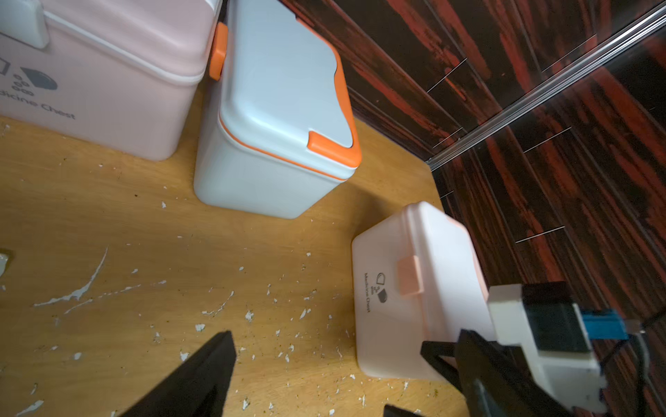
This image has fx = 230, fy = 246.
- The lid located at (x=285, y=107) is on the left or the right of the end effector?
- Left
- How deep is the lid located at (x=285, y=107) relative to the fingertips, in the gripper's pointing direction? (Unit: inches) Roughly is fine.
- 7 in
